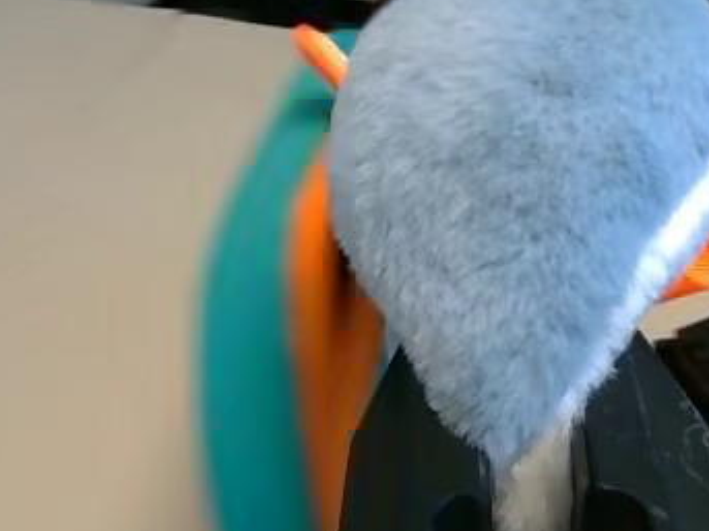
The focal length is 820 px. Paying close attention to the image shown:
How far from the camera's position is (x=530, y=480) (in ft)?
0.294

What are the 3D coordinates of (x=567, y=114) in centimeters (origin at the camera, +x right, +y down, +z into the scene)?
(2.5, -1.8, 9.2)

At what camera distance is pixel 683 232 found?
90mm

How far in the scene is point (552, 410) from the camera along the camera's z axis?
8.9 centimetres

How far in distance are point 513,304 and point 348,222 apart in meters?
0.025

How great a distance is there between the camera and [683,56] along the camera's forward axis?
9.5cm

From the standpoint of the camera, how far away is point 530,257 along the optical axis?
90mm

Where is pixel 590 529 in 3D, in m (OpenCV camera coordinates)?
(0.025, 0.028, 0.083)

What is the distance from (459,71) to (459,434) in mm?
43

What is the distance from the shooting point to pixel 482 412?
0.090m

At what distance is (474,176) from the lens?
0.094m

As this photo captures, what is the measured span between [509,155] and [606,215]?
0.013 metres

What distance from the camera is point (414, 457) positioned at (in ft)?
0.291

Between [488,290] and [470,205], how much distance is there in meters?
0.010

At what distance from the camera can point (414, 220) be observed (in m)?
0.097

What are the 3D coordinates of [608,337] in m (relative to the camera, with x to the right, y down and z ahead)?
(0.028, 0.008, 0.089)

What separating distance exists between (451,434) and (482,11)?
0.053 metres
